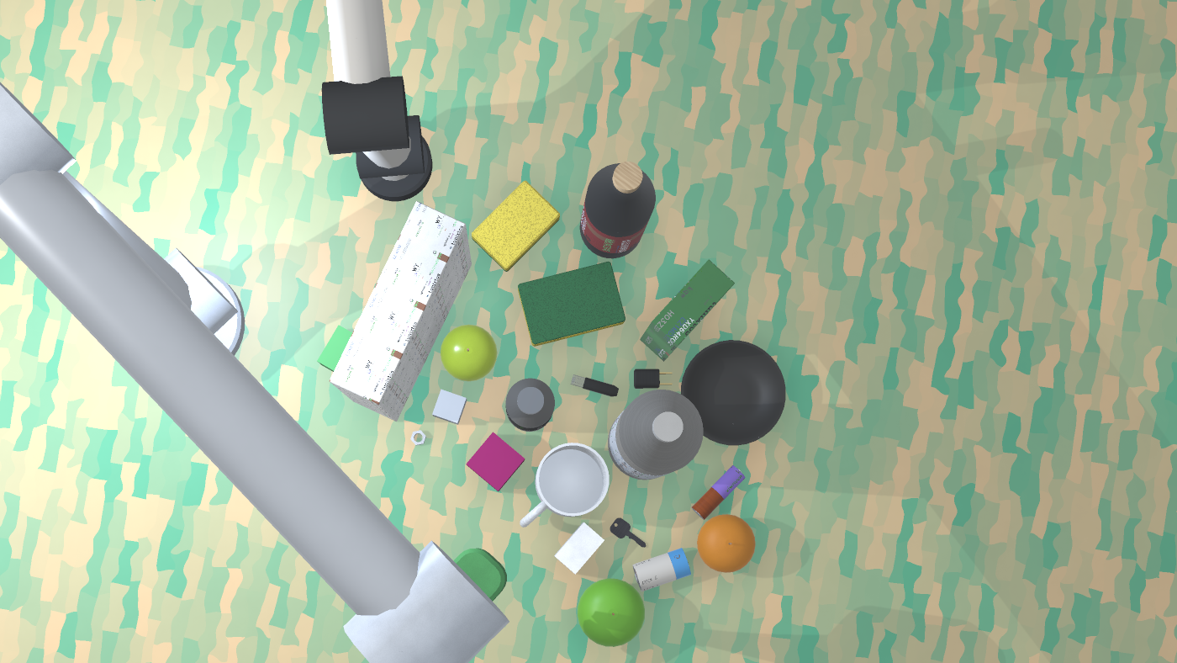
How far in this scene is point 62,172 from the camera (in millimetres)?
1527

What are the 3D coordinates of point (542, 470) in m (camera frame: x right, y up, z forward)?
(-0.054, -0.164, 2.030)

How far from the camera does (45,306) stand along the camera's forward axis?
2.031 meters

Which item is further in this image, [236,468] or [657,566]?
[657,566]

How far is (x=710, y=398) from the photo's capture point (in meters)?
2.049

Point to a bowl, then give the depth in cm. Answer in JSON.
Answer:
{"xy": [735, 391], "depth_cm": 205.1}

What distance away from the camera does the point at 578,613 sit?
77.66 inches

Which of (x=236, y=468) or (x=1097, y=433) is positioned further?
(x=1097, y=433)

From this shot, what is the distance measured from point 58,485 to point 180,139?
0.432 metres

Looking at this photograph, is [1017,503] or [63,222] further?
[1017,503]

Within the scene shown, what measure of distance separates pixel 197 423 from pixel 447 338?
54.3 cm

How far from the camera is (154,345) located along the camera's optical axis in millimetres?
1483

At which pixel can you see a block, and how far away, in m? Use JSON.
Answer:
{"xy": [579, 548], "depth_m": 1.992}

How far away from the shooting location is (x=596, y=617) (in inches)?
76.77

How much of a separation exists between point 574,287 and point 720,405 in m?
0.224

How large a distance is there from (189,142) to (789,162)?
2.362 ft

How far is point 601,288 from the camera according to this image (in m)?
2.033

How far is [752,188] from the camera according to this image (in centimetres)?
208.4

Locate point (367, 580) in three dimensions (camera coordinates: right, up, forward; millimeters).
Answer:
(-191, -216, 1494)
